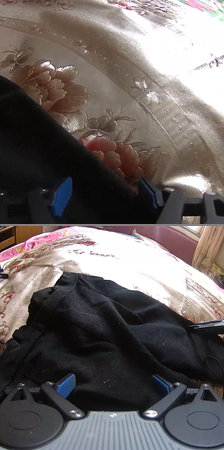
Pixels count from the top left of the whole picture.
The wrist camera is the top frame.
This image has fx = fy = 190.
1. Estimate the real-world distance between the satin bedspread at (184, 91) and pixel (102, 219). Use mm. Format: JSON
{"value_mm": 159}
2. Estimate the real-world distance between pixel (64, 100) and pixel (144, 108). Use mm. Format: JSON
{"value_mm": 81}
3. Estimate the real-world distance between pixel (191, 185) and pixel (65, 129). Use mm. Format: JSON
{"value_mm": 123}
4. Estimate the real-world distance between pixel (25, 121) and pixel (215, 49). Use mm. Format: JSON
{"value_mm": 308}
5. Say the depth of pixel (64, 100). Use mm. Format: JSON
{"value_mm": 189}
6. What's the camera's distance to pixel (25, 121)? Use mm. Format: JSON
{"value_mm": 164}
7. How far does pixel (144, 108) lie from the point of view of this shot? Use mm. Format: JSON
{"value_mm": 188}
8. what is distance of the satin bedspread at (184, 91) to the camera
Use mm. Format: JSON
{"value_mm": 205}
